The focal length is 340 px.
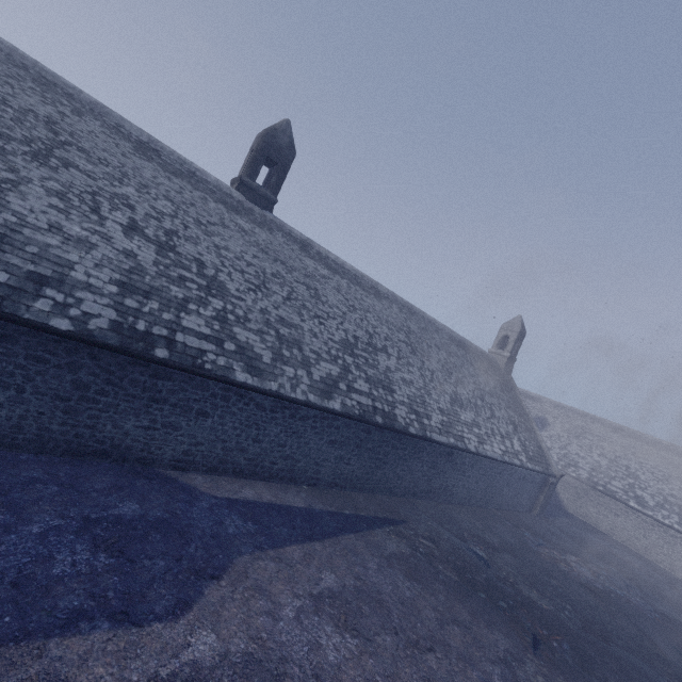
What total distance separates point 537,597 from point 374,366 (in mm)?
9715

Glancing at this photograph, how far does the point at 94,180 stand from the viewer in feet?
32.2

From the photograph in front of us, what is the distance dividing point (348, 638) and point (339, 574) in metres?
1.68

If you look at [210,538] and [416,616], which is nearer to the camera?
[210,538]

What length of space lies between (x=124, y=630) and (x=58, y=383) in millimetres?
5170

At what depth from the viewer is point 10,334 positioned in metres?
6.88

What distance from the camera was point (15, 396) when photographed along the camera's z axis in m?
7.16

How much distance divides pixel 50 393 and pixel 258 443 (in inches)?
208

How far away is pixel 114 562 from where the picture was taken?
5.89 metres

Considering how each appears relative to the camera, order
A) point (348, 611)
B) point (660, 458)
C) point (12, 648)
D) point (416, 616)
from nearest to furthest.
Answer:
point (12, 648) → point (348, 611) → point (416, 616) → point (660, 458)

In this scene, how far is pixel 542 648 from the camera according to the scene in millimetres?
8859

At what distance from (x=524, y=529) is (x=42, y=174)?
2478 cm

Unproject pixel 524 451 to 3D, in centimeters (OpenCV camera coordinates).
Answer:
(1164, 698, 2159)

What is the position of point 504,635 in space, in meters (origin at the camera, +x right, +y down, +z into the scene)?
(4.16, 7.49, 8.67)

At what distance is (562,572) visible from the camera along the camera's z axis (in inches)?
576

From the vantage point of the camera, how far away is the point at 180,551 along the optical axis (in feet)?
22.1

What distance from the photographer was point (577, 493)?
29.1 metres

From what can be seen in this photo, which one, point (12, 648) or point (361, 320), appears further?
point (361, 320)

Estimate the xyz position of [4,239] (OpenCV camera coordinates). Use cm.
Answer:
(-722, -219, 732)

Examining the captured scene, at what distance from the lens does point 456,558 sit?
38.0 feet

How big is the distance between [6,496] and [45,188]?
7205 mm

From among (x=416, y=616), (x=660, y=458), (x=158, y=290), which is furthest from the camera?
(x=660, y=458)
